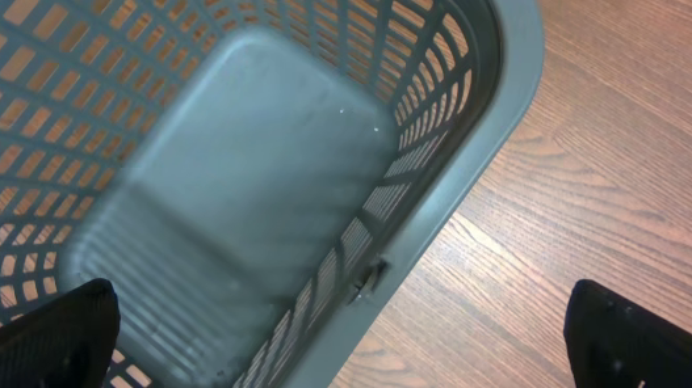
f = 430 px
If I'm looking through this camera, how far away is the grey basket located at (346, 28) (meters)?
0.356 meters
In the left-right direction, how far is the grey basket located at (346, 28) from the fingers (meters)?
right 0.010 meters
